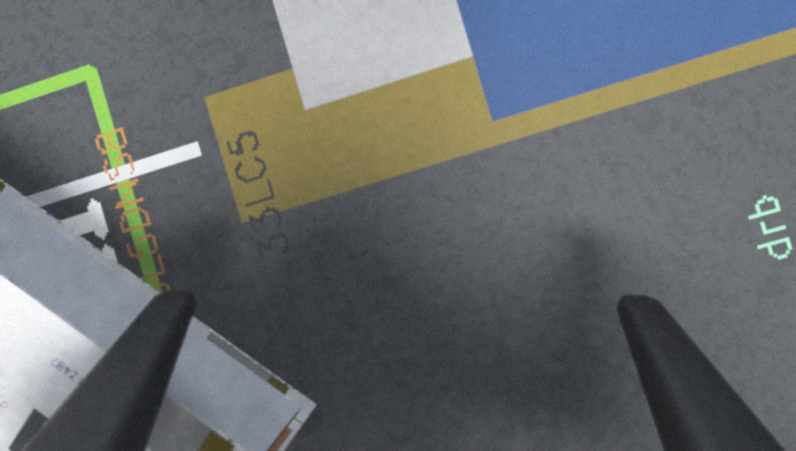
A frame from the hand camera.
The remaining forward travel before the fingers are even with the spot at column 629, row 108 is 39 mm.
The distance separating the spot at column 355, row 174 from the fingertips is 37 mm.
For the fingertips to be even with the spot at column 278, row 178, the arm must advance 36 mm.
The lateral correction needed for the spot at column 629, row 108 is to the right.
